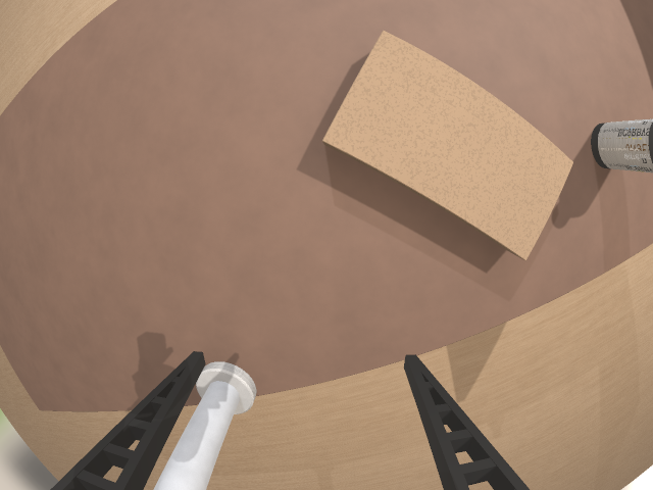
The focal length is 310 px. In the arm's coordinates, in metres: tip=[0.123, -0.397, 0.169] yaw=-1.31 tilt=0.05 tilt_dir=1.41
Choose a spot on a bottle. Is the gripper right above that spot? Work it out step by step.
Bottle: pixel (623, 145)
Where the gripper would land: (327, 237)
Gap right in the image ≈ 0.366 m
Gap up in the image ≈ 0.138 m
Image right, in the arm's axes = (cos(yaw), sin(yaw)) = (cos(-1.31), sin(-1.31)) = (0.258, -0.966)
Image up, in the arm's axes = (-sin(yaw), cos(yaw)) = (0.966, 0.258)
Move = gap right × image right + gap up × image up = 0.366 × (0.258, -0.966) + 0.138 × (0.966, 0.258) = (0.228, -0.318) m
Goal = tip + move = (0.123, -0.397) + (0.228, -0.318) = (0.351, -0.715) m
Length of the move = √(0.228² + (-0.318)²) = 0.391 m
Lined up (within 0.02 m)? 0.391 ≥ 0.02, so no
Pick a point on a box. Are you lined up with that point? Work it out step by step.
Box: pixel (450, 144)
Where the gripper would land: (327, 237)
Gap right in the image ≈ 0.123 m
Gap up in the image ≈ 0.107 m
Image right, in the arm's axes = (cos(yaw), sin(yaw)) = (cos(-1.31), sin(-1.31)) = (0.258, -0.966)
Image up, in the arm's axes = (-sin(yaw), cos(yaw)) = (0.966, 0.258)
Move = gap right × image right + gap up × image up = 0.123 × (0.258, -0.966) + 0.107 × (0.966, 0.258) = (0.135, -0.091) m
Goal = tip + move = (0.123, -0.397) + (0.135, -0.091) = (0.258, -0.488) m
Length of the move = √(0.135² + (-0.091)²) = 0.163 m
Lined up (within 0.02 m)? 0.163 ≥ 0.02, so no
